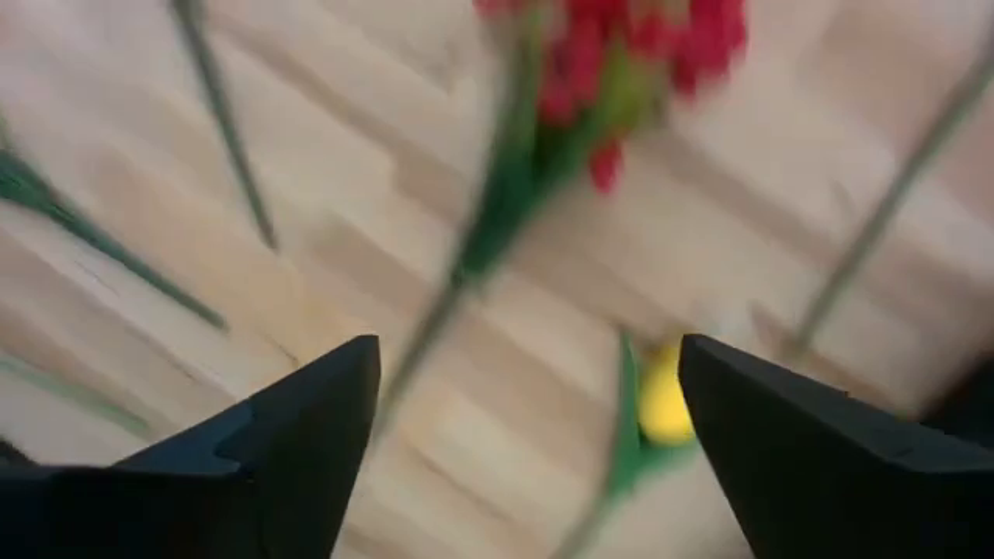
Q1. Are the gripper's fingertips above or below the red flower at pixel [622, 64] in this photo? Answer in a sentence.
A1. The gripper's fingertips appear below the red flower at pixel [622, 64] in the photo.

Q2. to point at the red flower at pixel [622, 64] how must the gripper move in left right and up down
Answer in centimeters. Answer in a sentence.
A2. The move is 3.8 cm right and 6.3 cm up.

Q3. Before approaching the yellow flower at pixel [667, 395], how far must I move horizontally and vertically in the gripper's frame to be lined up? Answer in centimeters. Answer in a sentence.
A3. The sideways and vertical offset from the gripper's axis to the yellow flower at pixel [667, 395] is 7.1 cm right and 8.2 cm down.

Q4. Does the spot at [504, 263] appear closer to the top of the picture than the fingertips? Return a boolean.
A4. True.

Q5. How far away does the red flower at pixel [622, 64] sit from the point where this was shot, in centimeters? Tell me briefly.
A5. Roughly 19.4 cm.

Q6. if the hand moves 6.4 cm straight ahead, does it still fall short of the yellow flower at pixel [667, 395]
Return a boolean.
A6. true

